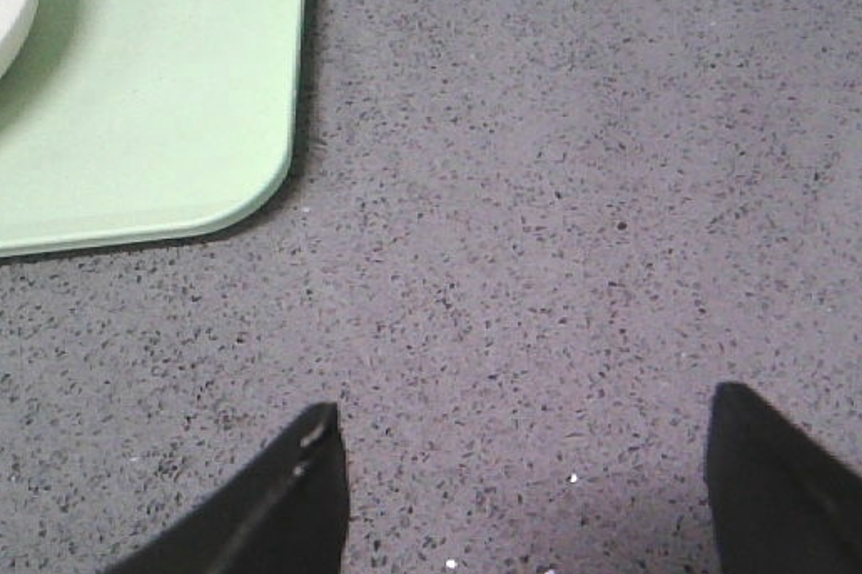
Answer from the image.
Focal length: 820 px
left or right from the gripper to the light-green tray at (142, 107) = left
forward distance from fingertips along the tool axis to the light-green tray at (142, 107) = 23.8 centimetres
